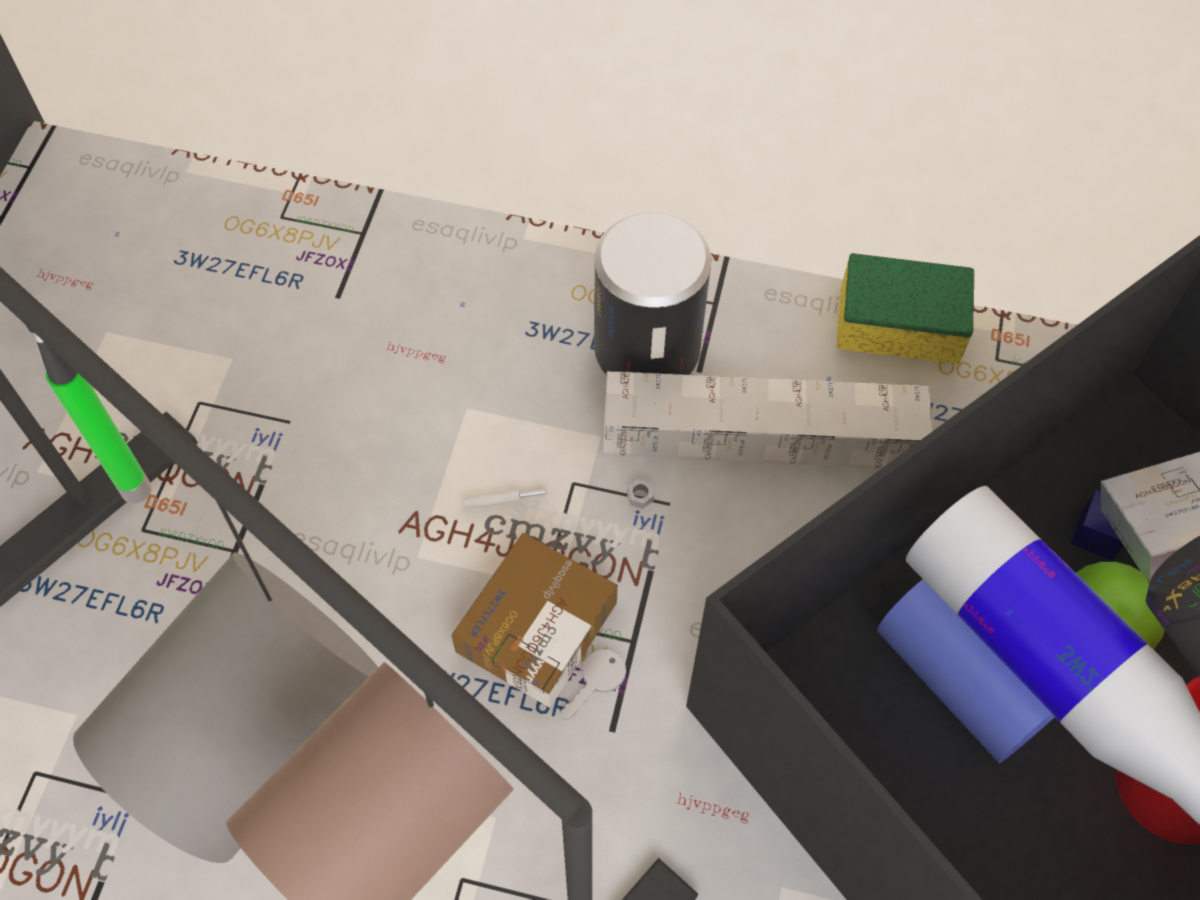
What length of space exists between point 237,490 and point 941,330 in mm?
583

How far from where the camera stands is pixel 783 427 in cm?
89.5

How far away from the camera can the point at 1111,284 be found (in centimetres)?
186.3

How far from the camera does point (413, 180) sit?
194.3 centimetres

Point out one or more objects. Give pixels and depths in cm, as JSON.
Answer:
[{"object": "can", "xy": [650, 295], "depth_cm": 85.8}, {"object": "key", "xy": [597, 678], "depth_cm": 85.0}]

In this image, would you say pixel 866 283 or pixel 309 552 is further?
pixel 866 283

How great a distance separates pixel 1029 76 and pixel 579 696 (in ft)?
5.027

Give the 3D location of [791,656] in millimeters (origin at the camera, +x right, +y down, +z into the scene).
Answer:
(119, 128, 857)

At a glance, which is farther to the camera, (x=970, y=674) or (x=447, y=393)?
(x=447, y=393)

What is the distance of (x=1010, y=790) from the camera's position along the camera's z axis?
0.818 metres

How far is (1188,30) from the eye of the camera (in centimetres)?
209.1

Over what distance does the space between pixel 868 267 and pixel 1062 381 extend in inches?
6.85

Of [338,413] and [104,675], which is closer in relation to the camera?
[104,675]

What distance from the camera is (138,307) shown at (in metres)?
0.985

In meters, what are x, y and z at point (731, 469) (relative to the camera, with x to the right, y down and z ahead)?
(0.088, 0.013, 0.924)

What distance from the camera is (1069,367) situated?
0.821m

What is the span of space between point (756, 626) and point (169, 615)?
14.53 inches

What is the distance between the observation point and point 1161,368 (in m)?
0.931
